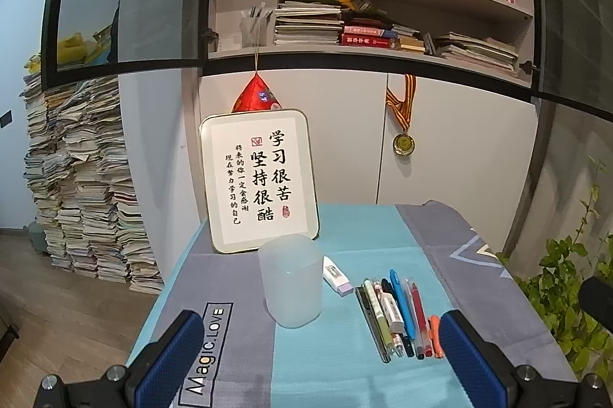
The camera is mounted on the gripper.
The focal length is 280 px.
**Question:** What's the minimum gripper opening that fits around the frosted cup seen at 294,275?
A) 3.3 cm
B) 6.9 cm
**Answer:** B

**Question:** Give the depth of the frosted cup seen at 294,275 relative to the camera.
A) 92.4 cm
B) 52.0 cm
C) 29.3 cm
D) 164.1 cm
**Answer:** C

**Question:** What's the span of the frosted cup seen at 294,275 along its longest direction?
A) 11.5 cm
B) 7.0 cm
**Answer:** A

